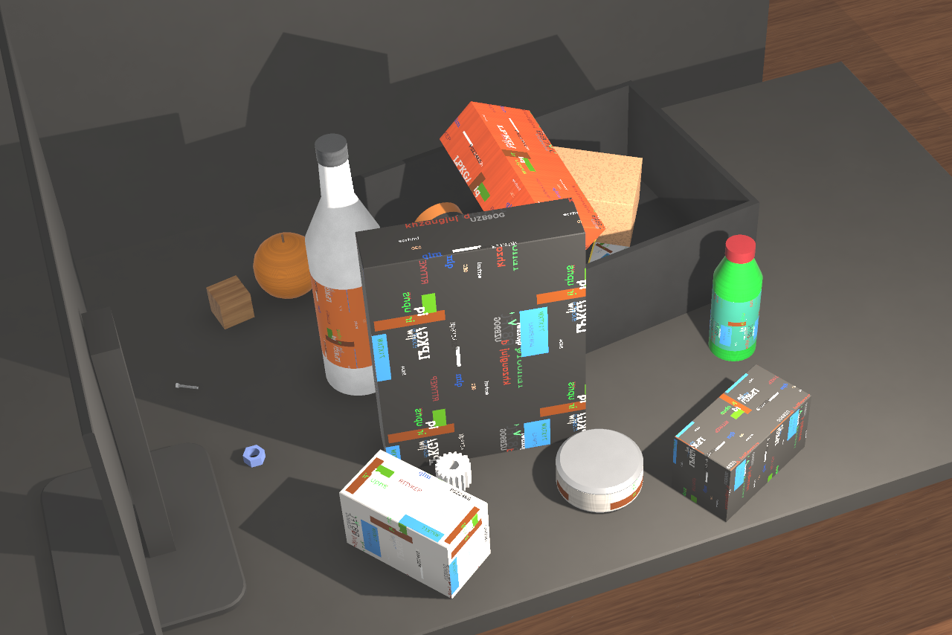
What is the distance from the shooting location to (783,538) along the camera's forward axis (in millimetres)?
2291

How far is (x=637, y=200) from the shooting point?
5.856ft

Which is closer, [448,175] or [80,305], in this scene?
[80,305]

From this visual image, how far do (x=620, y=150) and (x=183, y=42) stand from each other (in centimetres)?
55.3

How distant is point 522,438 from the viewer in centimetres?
161.5

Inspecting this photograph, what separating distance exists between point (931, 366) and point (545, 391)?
1.382ft

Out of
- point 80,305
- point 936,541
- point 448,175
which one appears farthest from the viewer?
point 936,541

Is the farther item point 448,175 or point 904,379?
point 448,175

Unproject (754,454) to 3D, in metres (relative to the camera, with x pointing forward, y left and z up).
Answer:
(1.520, -0.262, -0.129)

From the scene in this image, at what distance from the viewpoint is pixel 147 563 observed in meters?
1.529

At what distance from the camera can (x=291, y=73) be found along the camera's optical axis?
2.070m

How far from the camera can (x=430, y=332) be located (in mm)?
1493

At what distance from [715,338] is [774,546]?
0.680 m

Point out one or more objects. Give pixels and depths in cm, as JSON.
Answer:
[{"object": "bottle", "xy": [735, 301], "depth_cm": 164.5}]

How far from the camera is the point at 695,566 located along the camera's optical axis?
226.2cm

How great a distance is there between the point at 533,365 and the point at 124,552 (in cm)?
52.0

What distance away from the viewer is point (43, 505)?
1588 mm

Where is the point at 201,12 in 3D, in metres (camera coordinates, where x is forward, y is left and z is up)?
(1.968, 0.335, 0.372)
